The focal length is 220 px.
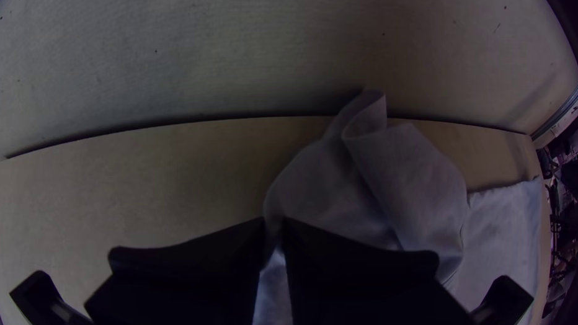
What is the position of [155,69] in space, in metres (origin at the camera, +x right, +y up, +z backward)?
(-0.084, 0.060, -0.108)

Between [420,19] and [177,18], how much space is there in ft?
0.502

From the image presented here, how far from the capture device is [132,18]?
72 mm

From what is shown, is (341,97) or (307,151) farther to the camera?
(341,97)

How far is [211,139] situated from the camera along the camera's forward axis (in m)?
0.138

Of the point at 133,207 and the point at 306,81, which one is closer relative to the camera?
the point at 133,207

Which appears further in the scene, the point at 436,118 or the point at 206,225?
the point at 436,118

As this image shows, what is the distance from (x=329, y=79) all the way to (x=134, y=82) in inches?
5.52

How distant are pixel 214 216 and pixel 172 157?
0.051 m

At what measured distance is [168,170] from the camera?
0.125m

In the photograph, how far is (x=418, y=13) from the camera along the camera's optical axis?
97 mm

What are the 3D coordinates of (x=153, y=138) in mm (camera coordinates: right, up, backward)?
(-96, 18, -131)

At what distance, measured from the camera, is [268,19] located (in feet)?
0.322

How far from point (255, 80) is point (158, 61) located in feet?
0.220

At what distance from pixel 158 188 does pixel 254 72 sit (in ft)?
0.324

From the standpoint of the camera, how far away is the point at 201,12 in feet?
0.279

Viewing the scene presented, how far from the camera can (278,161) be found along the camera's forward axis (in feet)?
0.453

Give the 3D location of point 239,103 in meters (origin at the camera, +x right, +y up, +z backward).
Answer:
(-0.037, 0.045, -0.157)

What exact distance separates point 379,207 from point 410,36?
128 millimetres

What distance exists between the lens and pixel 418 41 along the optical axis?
0.118 m

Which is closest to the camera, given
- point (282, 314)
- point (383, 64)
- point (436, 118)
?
point (282, 314)

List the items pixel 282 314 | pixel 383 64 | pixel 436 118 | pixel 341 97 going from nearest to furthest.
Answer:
pixel 282 314, pixel 383 64, pixel 341 97, pixel 436 118

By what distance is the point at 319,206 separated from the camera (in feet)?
0.451
